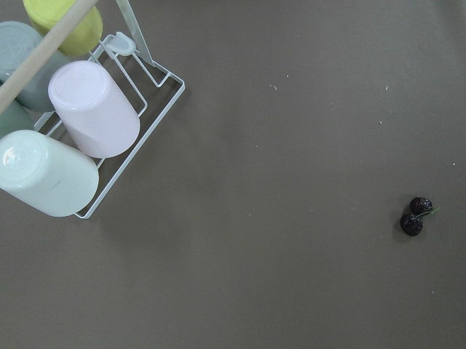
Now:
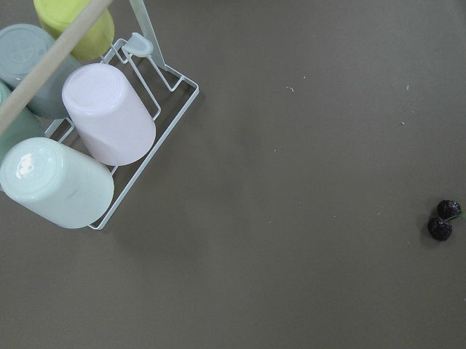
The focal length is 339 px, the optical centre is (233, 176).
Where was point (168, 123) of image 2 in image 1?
[154, 117]
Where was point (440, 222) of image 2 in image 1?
[412, 218]
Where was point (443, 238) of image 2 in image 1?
[413, 234]
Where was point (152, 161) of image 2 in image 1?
[138, 154]
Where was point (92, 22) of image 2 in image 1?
[78, 21]
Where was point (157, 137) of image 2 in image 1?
[143, 130]
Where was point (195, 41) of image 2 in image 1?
[183, 38]
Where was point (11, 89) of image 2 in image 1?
[1, 83]
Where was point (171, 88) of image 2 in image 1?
[158, 84]
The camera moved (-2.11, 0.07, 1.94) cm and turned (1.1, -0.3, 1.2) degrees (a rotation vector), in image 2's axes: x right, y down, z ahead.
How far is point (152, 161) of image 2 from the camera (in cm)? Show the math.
Same point in image 1: (138, 154)
Lens distortion: small
With the camera's turn undone = (138, 154) rotated by (-1.1, 0.3, -1.2) degrees = (140, 163)
Disparity in x = 140 − 152 = -12 px
Pixels from centre = 140 − 233 = -93 px
Depth = (focal length × move right − pixels from centre × move ahead) ÷ disparity = (339 × (-2.11) − (-93) × 1.94) ÷ (-12) = (-715.29 − (-180.42)) ÷ (-12) = -534.87 ÷ (-12) = 44.6 cm
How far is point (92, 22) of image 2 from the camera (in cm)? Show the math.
Same point in image 1: (78, 21)
Lens distortion: small
With the camera's turn undone = (78, 21) rotated by (-1.1, 0.3, -1.2) degrees = (78, 32)
Disparity in x = 78 − 92 = -14 px
Pixels from centre = 78 − 233 = -155 px
Depth = (focal length × move right − pixels from centre × move ahead) ÷ disparity = (339 × (-2.11) − (-155) × 1.94) ÷ (-14) = (-715.29 − (-300.7)) ÷ (-14) = -414.59 ÷ (-14) = 29.6 cm
